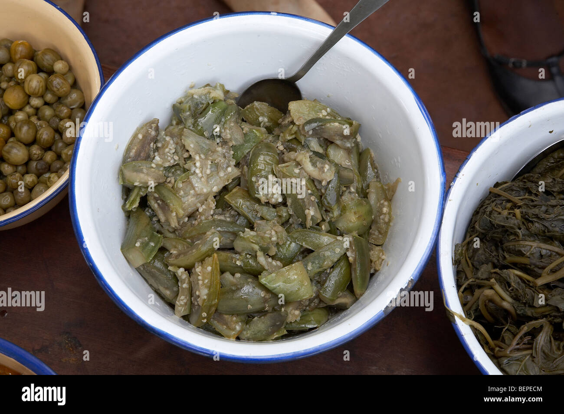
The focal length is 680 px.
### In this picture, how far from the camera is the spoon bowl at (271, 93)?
49.9 centimetres, roughly.

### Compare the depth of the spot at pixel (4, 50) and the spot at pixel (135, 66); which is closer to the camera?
Pretty sure it's the spot at pixel (135, 66).

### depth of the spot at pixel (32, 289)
51.4 centimetres, roughly.

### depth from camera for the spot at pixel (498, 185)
Approximately 49.0 centimetres.

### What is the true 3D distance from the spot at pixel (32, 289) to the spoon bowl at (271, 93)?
It comes to 23.4 centimetres.

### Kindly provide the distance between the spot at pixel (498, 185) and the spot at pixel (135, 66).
approx 26.8 centimetres

